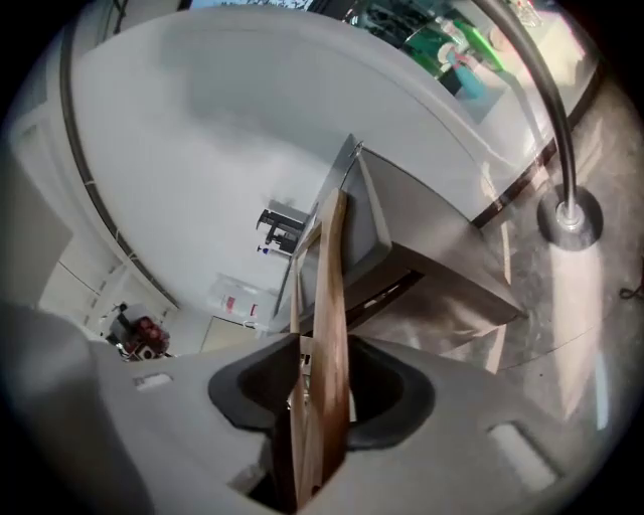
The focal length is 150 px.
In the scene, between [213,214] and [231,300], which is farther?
[231,300]

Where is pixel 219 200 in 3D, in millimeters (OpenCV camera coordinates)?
(-486, -266, 610)

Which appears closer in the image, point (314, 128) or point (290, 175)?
point (314, 128)

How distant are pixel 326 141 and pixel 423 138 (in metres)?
0.311

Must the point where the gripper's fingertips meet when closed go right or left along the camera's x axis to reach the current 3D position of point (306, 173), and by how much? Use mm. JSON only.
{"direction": "left", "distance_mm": 54}

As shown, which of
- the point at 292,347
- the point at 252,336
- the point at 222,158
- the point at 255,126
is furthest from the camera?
the point at 252,336

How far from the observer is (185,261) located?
109.5 cm

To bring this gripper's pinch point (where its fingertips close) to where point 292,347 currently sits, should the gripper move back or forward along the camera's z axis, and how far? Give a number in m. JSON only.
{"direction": "back", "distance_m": 0.020}

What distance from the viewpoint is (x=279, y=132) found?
0.394 meters

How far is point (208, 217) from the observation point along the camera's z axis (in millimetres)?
694

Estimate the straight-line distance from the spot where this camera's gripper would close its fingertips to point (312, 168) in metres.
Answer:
0.525

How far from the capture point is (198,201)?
61.8cm

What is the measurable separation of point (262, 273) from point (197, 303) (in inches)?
86.69

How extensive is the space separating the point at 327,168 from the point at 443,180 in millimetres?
437

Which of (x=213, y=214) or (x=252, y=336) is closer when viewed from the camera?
(x=213, y=214)

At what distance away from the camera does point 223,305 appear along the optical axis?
110.6 centimetres

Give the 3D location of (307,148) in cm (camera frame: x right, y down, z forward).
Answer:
(-5.2, -35.5, 43.3)

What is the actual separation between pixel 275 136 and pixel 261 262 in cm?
73.0

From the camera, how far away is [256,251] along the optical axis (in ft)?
2.861

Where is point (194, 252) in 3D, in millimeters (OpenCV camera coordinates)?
(-1001, -33, 977)

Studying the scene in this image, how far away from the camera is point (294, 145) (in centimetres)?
42.6

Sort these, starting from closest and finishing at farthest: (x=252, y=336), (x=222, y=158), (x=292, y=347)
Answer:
(x=292, y=347), (x=222, y=158), (x=252, y=336)

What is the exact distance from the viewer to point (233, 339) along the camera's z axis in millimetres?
2634

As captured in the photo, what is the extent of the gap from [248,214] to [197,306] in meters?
2.932

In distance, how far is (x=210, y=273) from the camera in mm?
1185

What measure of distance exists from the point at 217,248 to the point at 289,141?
32.58 inches

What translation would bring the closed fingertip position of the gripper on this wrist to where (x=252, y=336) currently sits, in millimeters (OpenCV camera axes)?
(-1473, 1592, 2672)
